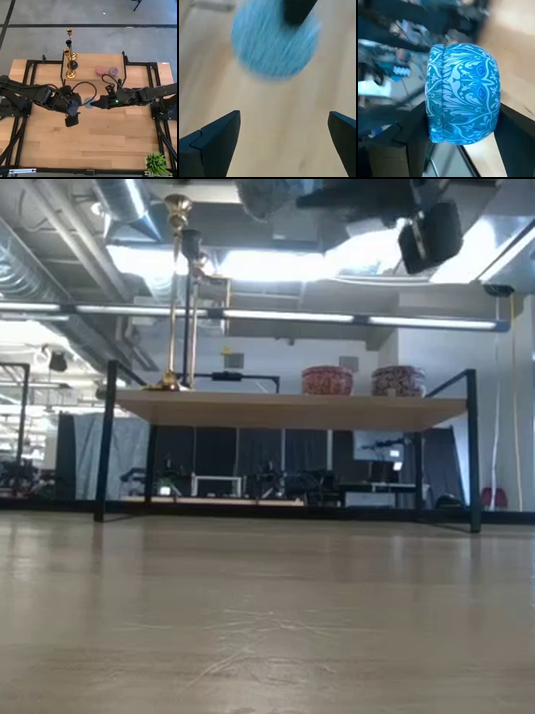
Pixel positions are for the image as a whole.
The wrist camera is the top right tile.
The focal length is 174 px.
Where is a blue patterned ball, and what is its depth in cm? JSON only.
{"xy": [463, 94], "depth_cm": 8.3}
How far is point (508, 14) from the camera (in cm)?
44.8
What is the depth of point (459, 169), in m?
0.551
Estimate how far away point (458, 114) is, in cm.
8.4
